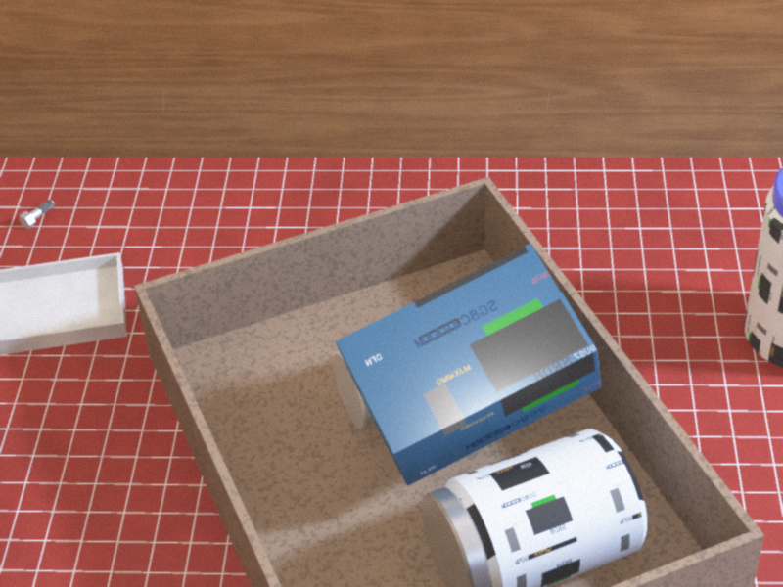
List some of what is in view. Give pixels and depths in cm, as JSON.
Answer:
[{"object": "jar", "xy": [536, 516], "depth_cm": 96.4}, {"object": "bolt", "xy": [34, 214], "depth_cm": 131.9}]

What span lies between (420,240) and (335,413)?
175mm

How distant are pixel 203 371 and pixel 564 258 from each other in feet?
1.04

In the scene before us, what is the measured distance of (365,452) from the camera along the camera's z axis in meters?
1.12

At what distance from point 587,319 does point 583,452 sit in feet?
0.47

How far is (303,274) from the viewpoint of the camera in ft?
3.96

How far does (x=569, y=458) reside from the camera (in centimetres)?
99.0

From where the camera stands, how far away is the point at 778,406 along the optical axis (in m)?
1.14

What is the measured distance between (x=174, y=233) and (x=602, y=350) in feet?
1.35

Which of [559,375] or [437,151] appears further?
[437,151]

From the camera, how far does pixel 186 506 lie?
1.09m

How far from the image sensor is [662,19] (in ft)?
4.48

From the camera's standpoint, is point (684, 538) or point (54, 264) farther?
point (54, 264)

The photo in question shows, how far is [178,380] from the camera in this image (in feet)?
3.53

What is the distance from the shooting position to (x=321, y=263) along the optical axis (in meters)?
1.21

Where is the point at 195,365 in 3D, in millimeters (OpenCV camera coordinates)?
(-154, 57, 1187)

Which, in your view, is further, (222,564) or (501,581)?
(222,564)

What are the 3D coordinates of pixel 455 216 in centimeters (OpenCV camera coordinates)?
(5.2, -6.3, 123.4)
